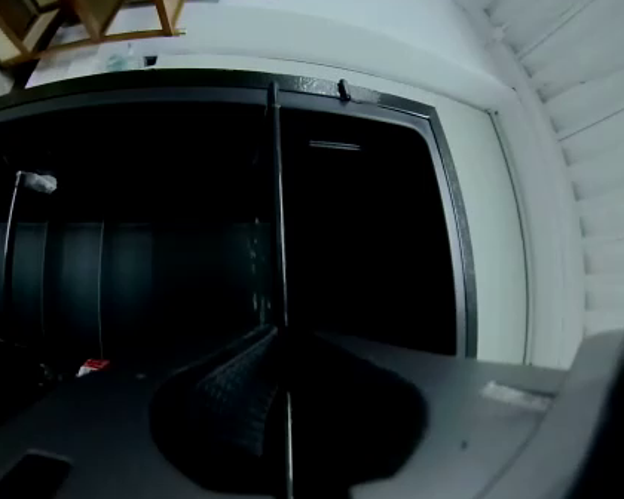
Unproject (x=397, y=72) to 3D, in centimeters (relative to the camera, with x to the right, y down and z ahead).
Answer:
(47.5, -87.8, 92.1)

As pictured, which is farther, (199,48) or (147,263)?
(199,48)

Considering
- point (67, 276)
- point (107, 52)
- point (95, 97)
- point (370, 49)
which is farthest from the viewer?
point (370, 49)

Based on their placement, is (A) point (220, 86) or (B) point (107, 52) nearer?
(A) point (220, 86)

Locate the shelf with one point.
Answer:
(278,208)

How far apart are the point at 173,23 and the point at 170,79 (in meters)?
0.557

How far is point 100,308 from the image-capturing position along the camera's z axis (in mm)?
298

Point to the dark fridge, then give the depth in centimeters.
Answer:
[91,269], 29.5 centimeters

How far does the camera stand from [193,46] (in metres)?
0.612

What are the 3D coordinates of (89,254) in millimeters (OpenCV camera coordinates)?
(-402, 25, 295)

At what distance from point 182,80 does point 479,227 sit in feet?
4.349

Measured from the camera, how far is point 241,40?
0.645 m

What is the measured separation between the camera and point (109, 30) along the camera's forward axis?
297 millimetres

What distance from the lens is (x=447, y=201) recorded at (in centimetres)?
18.5

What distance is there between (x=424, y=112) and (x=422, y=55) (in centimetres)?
110.4

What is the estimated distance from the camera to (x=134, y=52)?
0.533 metres

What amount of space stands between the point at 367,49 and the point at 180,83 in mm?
1083

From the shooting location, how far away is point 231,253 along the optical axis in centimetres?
39.3

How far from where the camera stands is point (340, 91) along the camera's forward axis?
0.513 ft
